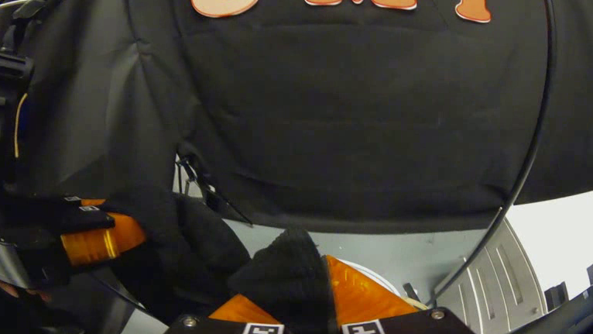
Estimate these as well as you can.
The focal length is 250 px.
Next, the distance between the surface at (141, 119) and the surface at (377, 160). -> roughly 1036mm
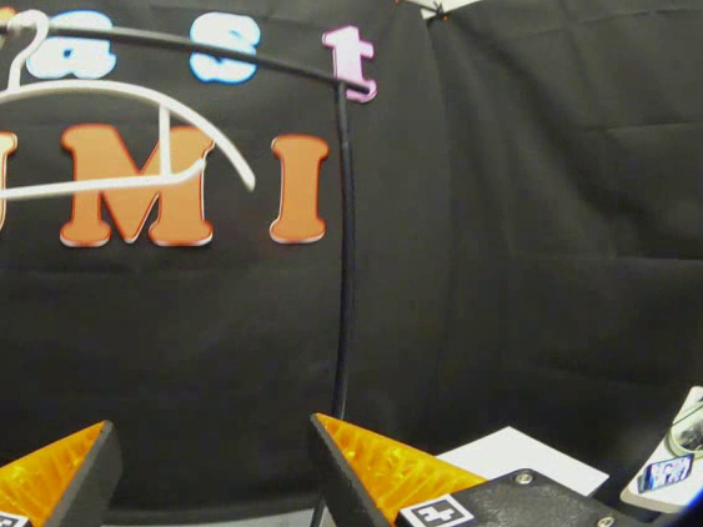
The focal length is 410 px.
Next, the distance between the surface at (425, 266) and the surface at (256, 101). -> roughly 814mm
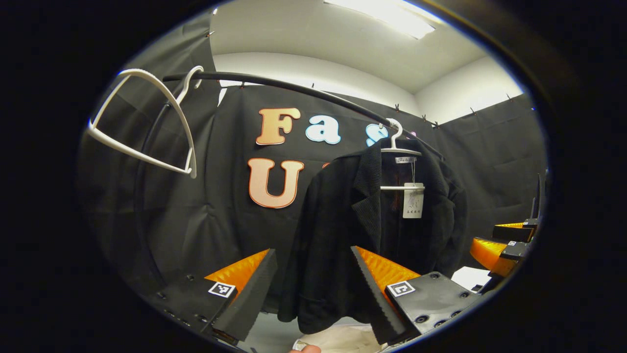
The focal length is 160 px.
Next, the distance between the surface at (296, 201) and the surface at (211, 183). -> roughly 536mm
